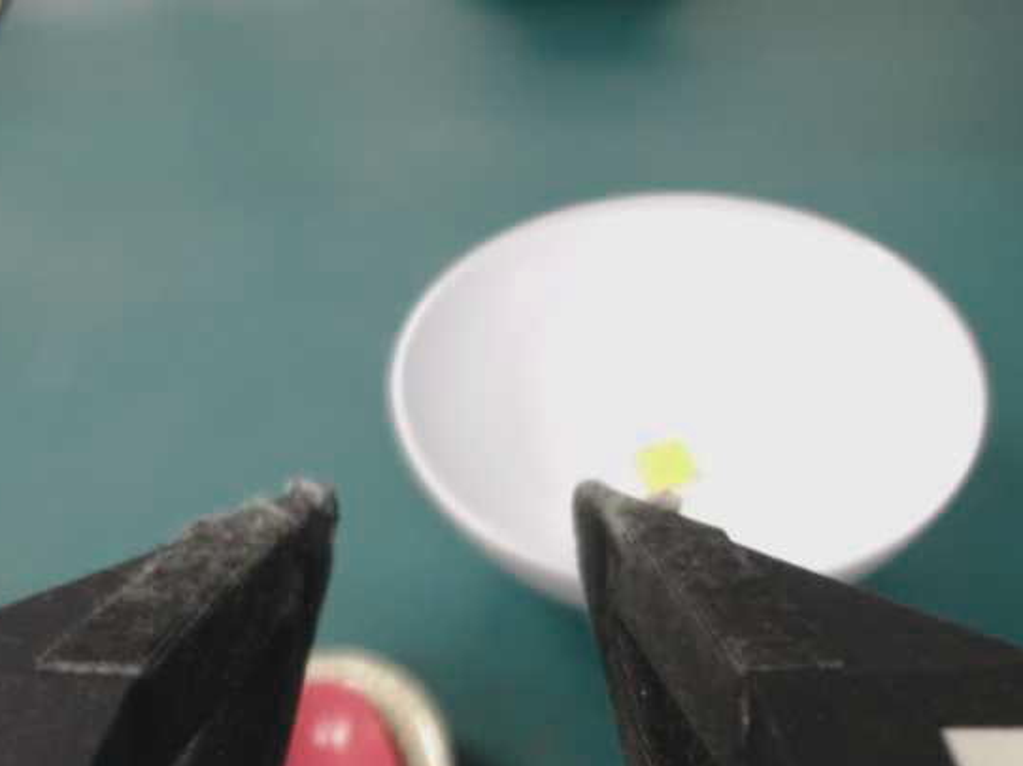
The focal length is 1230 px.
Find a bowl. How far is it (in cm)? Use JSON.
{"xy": [742, 334], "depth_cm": 38.4}
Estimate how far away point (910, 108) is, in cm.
52.6
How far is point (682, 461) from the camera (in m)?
0.36
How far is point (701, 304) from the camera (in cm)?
38.6
